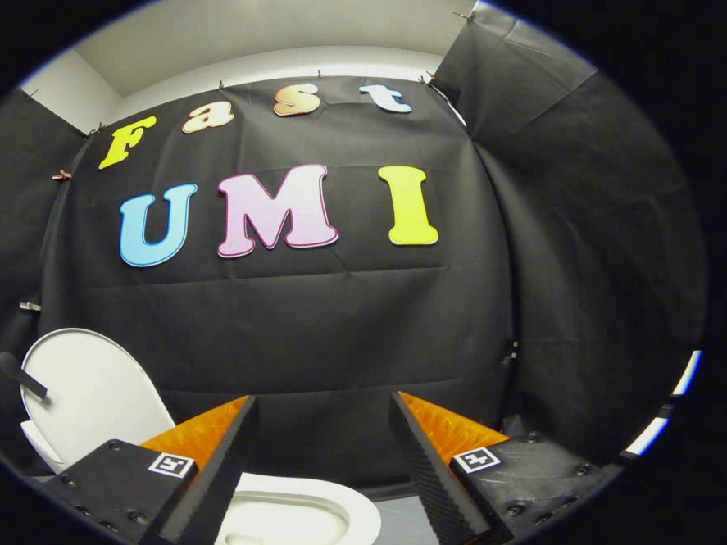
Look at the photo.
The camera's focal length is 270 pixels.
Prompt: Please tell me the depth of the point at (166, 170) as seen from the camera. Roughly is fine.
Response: ~80 cm

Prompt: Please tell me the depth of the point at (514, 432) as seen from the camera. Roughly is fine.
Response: ~64 cm

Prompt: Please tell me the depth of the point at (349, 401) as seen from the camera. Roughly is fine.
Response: ~70 cm

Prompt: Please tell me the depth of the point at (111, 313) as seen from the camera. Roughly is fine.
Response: ~63 cm

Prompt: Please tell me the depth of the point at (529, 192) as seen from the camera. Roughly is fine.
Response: ~82 cm

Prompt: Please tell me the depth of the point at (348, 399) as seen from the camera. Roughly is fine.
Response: ~70 cm

